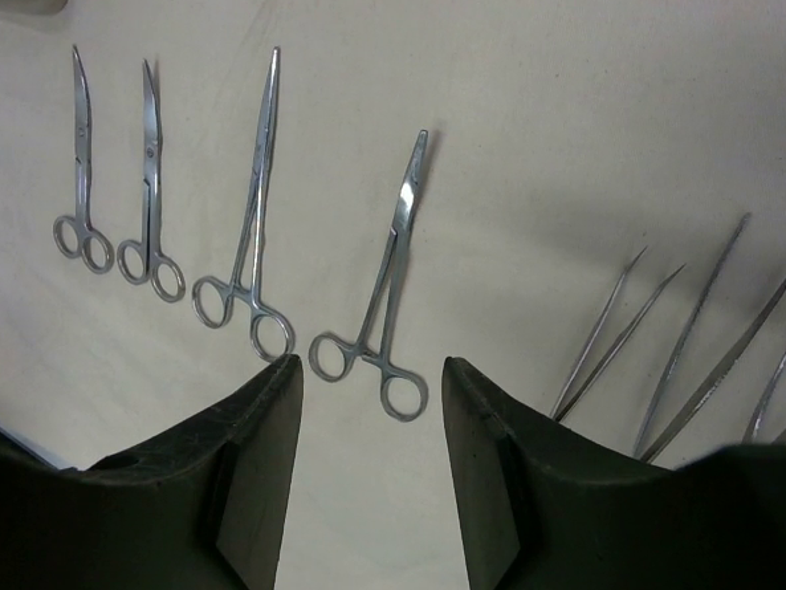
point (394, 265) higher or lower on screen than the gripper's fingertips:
higher
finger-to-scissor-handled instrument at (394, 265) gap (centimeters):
9.2
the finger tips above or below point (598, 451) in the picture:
above
